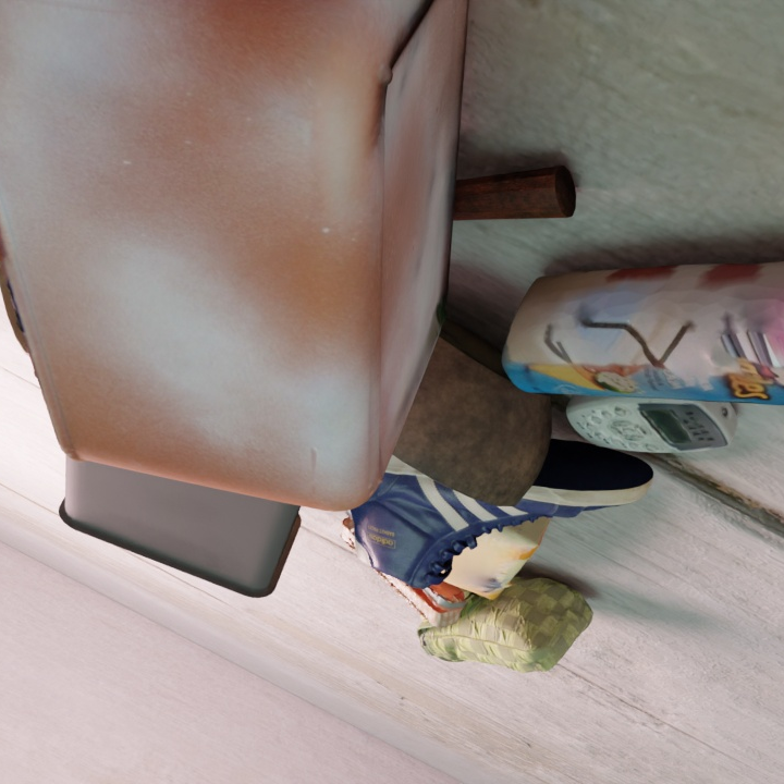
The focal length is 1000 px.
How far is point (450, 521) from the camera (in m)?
0.712
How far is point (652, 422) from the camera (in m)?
0.646
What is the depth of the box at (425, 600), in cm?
104.0
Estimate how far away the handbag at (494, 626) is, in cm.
104.5
